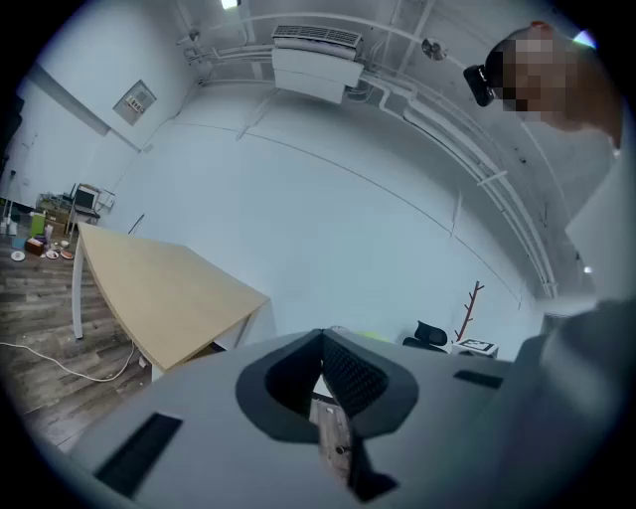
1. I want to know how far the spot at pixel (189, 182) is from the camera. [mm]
1297 mm.
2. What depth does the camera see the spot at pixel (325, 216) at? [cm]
131.9 cm.
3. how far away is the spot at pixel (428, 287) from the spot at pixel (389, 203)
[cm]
94.5 cm.
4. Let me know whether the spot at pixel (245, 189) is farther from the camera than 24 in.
Yes.
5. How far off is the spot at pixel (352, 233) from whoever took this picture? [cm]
131.4 cm.
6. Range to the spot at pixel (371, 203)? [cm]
135.7 cm.
